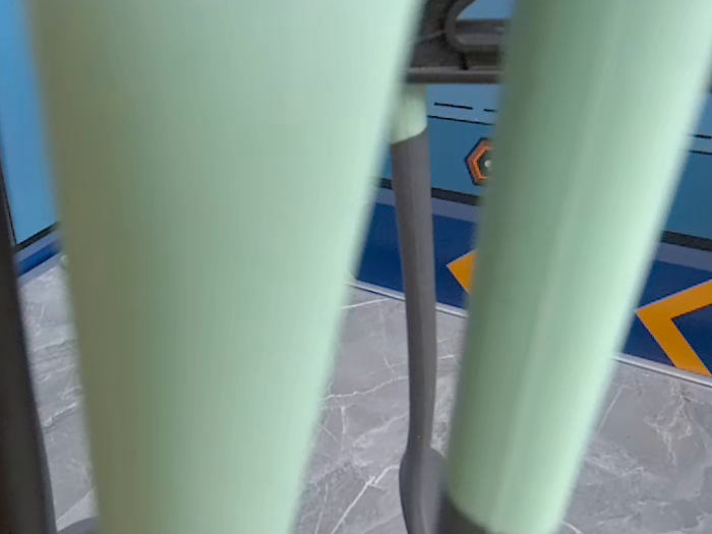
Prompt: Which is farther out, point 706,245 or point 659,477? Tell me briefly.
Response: Probably point 706,245.

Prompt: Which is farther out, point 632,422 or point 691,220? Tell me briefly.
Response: Probably point 691,220.

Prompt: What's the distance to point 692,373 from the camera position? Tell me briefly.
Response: 62.2 cm, roughly.

